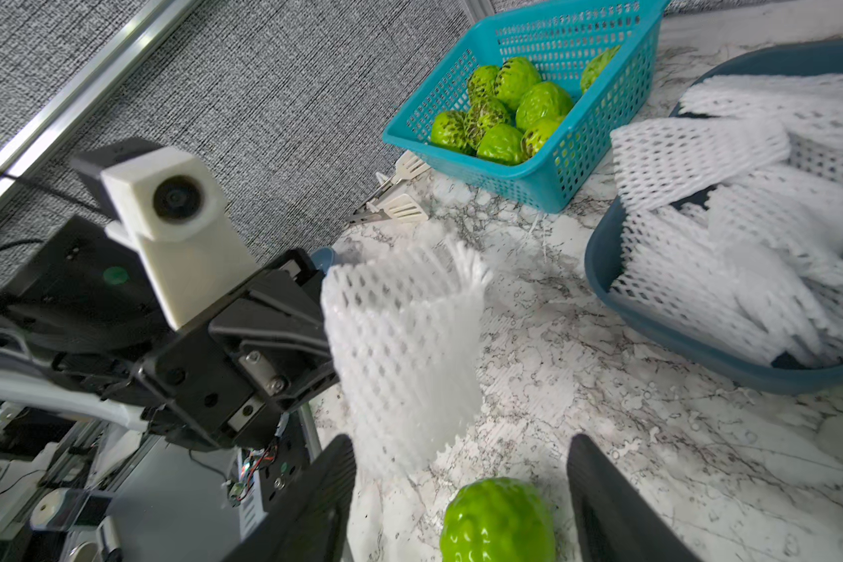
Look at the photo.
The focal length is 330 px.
Query: gap between jaw tips and the bumpy green custard apple at (x=496, y=531)?
Result: 15.1 centimetres.
